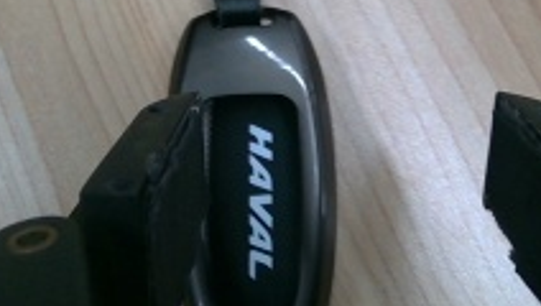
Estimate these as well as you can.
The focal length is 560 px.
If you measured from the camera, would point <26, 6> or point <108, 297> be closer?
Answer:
point <108, 297>
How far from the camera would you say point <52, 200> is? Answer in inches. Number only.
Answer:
6.0
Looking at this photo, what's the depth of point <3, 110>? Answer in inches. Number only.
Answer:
6.1
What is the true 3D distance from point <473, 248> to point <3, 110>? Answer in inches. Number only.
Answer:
5.2
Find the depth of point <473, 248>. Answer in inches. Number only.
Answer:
5.9
